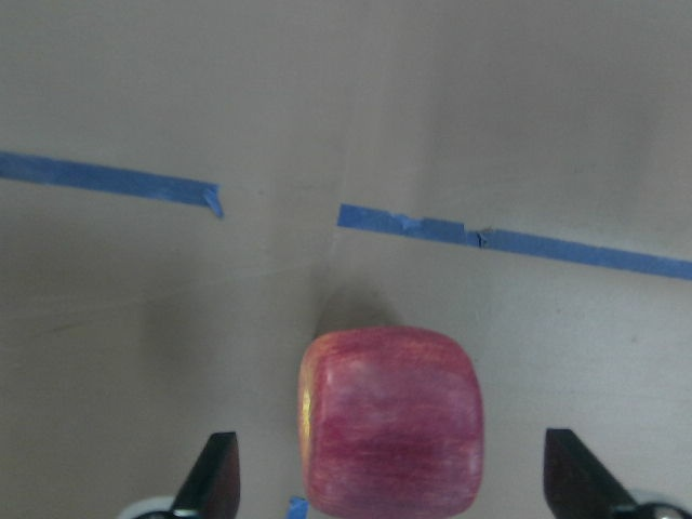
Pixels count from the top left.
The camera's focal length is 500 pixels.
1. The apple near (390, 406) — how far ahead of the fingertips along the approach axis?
0.027 m
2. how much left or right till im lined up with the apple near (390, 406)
0.003 m to the right
